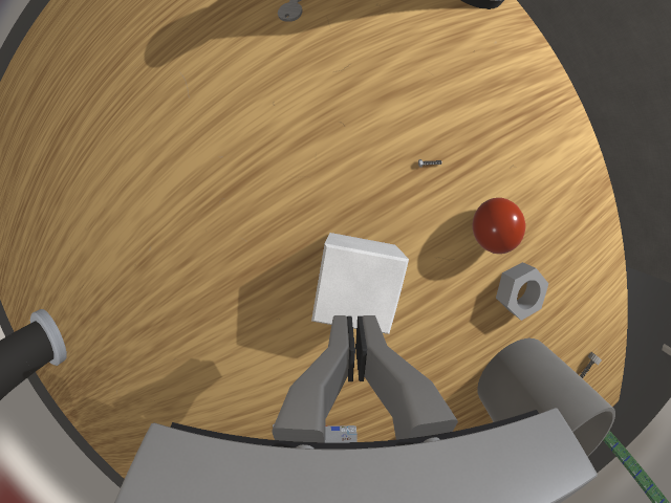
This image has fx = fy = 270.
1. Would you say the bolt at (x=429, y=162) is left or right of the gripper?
The answer is right.
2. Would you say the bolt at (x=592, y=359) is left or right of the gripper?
The answer is right.
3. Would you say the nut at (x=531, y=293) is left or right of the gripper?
The answer is right.
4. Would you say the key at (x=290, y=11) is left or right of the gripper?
The answer is left.
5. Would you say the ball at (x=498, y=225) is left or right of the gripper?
The answer is right.
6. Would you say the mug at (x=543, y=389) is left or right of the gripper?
The answer is right.
